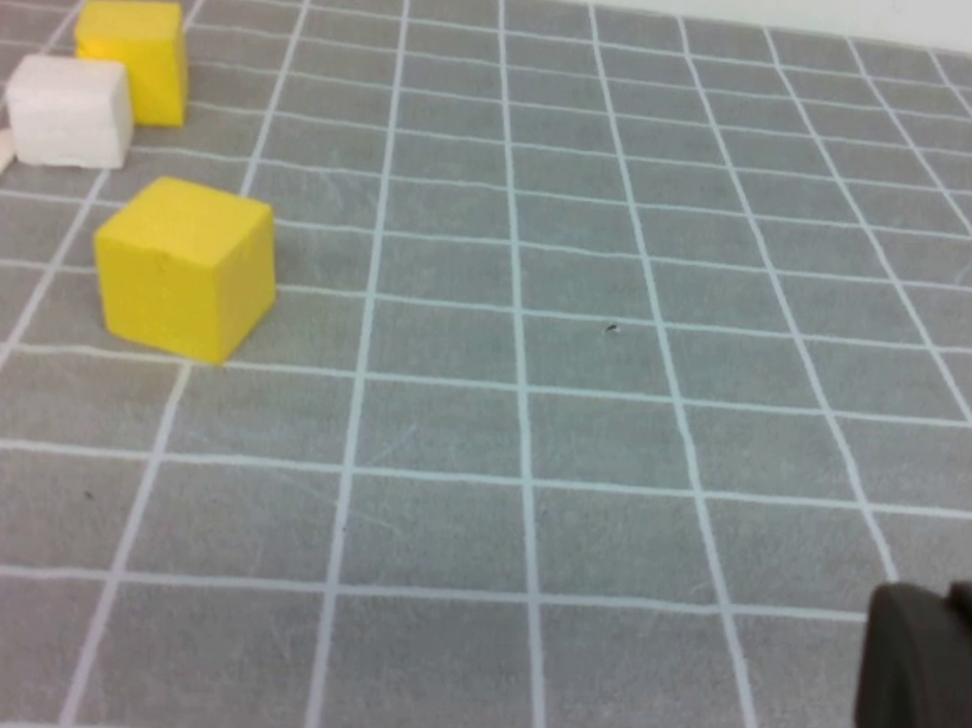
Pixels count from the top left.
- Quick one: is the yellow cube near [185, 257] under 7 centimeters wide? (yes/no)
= Yes.
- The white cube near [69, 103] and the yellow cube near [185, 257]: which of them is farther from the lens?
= white cube
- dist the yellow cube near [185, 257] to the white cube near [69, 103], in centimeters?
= 11.6
